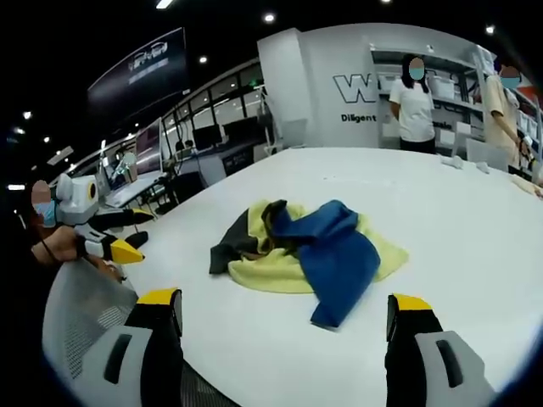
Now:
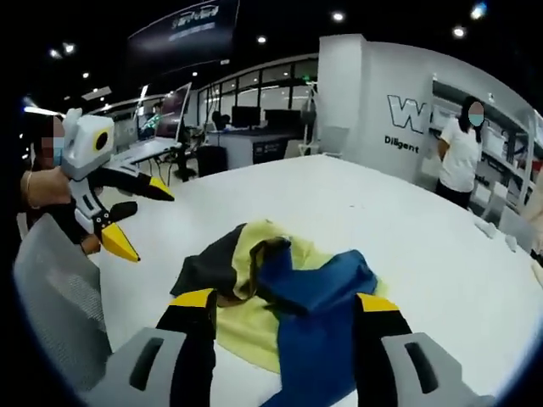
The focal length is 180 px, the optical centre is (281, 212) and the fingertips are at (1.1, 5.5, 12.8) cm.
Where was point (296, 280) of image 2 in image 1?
[298, 223]
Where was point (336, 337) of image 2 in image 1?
[343, 252]
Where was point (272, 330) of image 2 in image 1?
[296, 263]
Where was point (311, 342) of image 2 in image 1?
[327, 262]
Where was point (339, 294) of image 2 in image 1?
[333, 224]
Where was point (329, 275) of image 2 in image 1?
[321, 215]
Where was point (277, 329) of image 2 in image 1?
[299, 262]
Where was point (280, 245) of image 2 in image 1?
[280, 204]
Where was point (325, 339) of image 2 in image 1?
[337, 257]
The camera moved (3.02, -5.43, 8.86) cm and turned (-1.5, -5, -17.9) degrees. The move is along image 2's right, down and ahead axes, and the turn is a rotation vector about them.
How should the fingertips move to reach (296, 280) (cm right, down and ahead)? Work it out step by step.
Same point in image 1: (298, 223)
Lens distortion: small
Without the rotation = (298, 223) rotated by (1.5, 5, 17.9) degrees = (310, 226)
Shift in y = 226 − 280 = -54 px
Pixels from centre = 226 − 212 = 14 px
Depth = (focal length × move down − pixels from centre × move ahead) ÷ shift = (180 × (-5.43) − 14 × 8.86) ÷ (-54) = (-977.4 − 124.04) ÷ (-54) = -1101.44 ÷ (-54) = 20.4 cm
Right of the camera ≈ 1.8 cm
Down from the camera ≈ 8.1 cm
Offset = (right, down, depth) − fingertips = (1.8, 8.1, 20.4) − (1.1, 5.5, 12.8) = (0.7, 2.6, 7.6) cm
Between the fingers? no
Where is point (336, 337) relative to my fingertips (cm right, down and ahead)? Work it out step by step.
Same point in image 1: (343, 252)
Lens distortion: too large to triangulate
Depth ≈ 15.4 cm
Right of the camera ≈ 6.0 cm
Down from the camera ≈ 13.5 cm
Offset = (right, down, depth) − fingertips = (6.0, 13.5, 15.4) − (1.1, 5.5, 12.8) = (4.9, 8.0, 2.6) cm
Between the fingers? no
